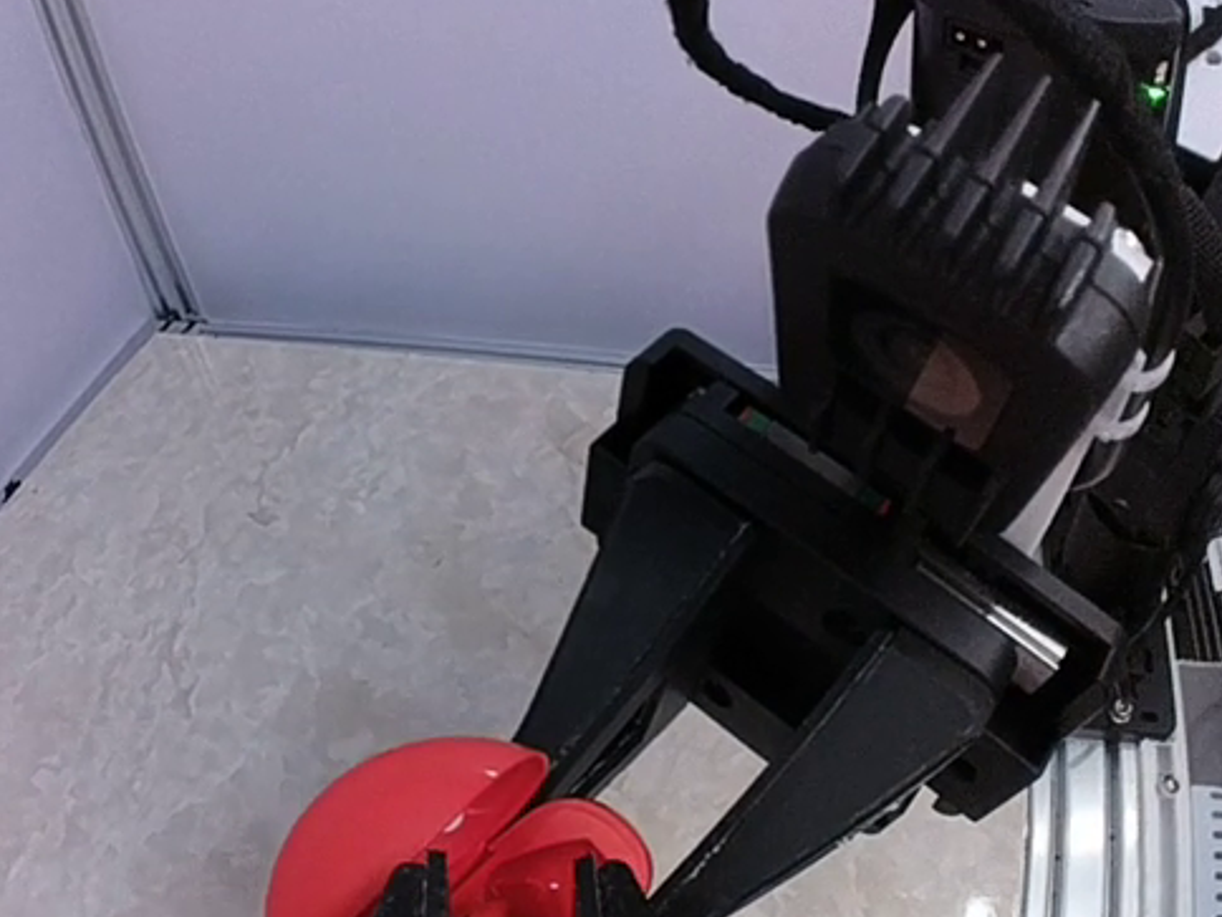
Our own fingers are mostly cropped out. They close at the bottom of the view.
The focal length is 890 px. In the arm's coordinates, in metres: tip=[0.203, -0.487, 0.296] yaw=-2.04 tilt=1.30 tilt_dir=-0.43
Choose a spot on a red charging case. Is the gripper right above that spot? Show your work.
Red charging case: at (453, 794)
Where the gripper would land: (508, 897)
Offset right in the picture ~ -0.005 m
Offset up in the picture ~ 0.011 m
Picture right, in the arm's axes = (cos(yaw), sin(yaw)) = (cos(-2.04), sin(-2.04)) = (-0.452, -0.892)
Picture up, in the arm's axes = (-sin(yaw), cos(yaw)) = (0.892, -0.452)
Move = offset right * picture right + offset up * picture up = -0.005 * (-0.452, -0.892) + 0.011 * (0.892, -0.452) = (0.012, -0.001) m
New position = tip + move = (0.203, -0.487) + (0.012, -0.001) = (0.215, -0.488) m
Distance to move = sqrt(0.012**2 + (-0.001)**2) = 0.012 m
Lined up (within 0.02 m)? 0.012 < 0.02, so yes
